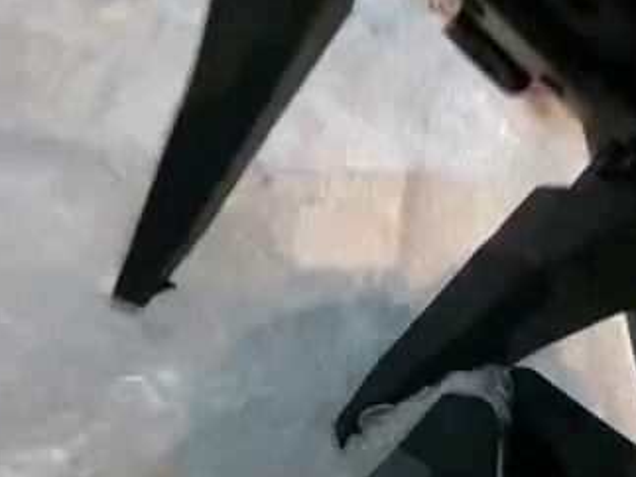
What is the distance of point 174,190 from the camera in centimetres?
12.7

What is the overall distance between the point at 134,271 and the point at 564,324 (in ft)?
0.280

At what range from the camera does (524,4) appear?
0.358 feet

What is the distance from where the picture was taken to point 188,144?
0.124 m

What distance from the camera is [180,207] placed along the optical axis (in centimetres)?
12.7

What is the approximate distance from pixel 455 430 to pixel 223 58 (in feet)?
0.247

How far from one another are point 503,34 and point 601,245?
44mm

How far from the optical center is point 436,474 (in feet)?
0.214

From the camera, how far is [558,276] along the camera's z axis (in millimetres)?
118

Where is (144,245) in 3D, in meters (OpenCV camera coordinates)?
(-0.032, 0.002, 0.131)

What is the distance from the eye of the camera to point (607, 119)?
113mm

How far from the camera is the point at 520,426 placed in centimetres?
8.2

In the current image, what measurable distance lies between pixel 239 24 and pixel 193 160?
1.01 inches

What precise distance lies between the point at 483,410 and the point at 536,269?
4.7 cm

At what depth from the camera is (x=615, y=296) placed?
0.116 m

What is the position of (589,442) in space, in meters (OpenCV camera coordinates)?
(0.032, 0.024, 0.070)

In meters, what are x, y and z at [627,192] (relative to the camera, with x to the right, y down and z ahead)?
(0.059, -0.009, 0.115)
